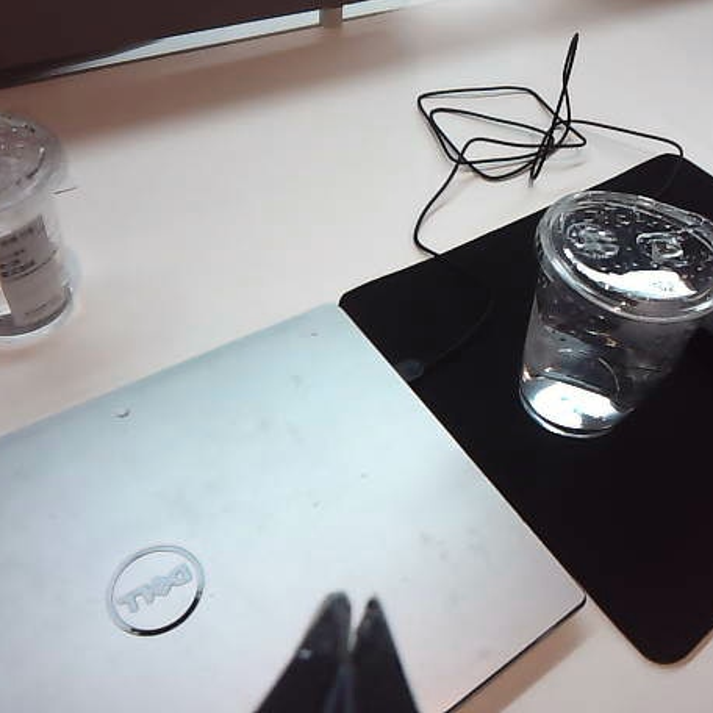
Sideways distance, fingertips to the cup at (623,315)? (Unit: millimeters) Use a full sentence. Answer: Compared with the fingertips, the cup at (623,315) sits off to the side by 98 millimeters to the right.
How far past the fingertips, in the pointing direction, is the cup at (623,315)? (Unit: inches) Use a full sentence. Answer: The gripper's remaining advance to be level with the cup at (623,315) is 8.9 inches.
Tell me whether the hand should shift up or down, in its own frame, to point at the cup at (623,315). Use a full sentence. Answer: For pointing at the cup at (623,315), the required vertical shift in the gripper's frame is down.
